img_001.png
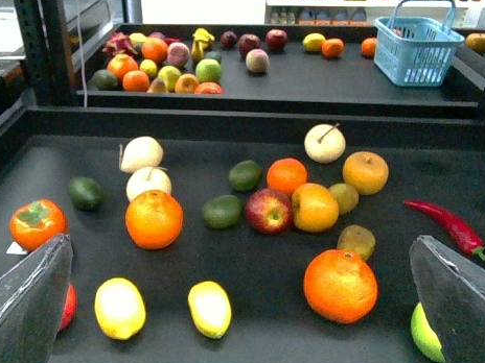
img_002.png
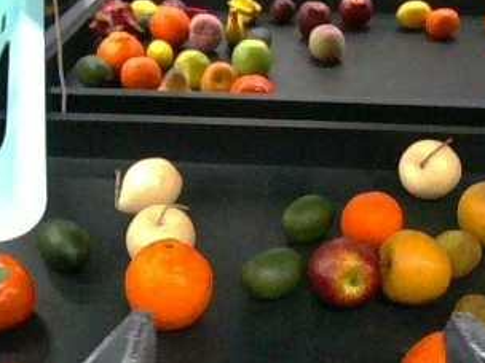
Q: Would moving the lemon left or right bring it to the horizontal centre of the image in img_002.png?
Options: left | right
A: left
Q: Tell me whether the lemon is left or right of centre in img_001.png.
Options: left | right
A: left
